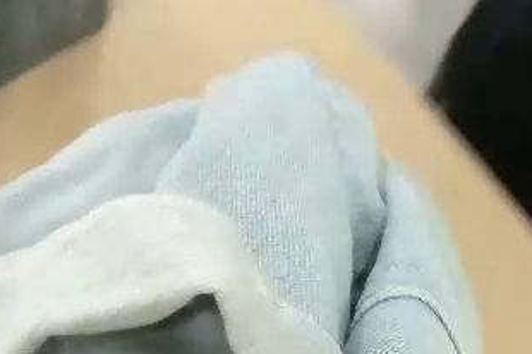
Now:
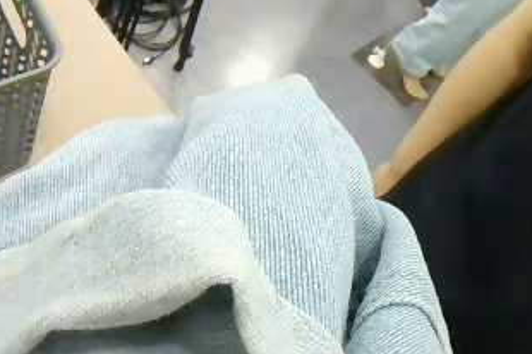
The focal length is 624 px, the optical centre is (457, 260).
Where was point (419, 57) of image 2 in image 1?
out of view
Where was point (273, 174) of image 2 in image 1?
moved
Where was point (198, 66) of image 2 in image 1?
out of view
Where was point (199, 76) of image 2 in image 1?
out of view
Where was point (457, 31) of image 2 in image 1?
out of view
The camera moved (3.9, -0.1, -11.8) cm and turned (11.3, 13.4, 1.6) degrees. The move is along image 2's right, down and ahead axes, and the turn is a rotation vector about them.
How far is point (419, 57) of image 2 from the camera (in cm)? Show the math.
Same point in image 1: out of view, so can't triangulate
Depth ≈ 210.0 cm
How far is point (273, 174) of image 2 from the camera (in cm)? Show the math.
Same point in image 1: it moved, so can't triangulate
Depth ≈ 14.6 cm
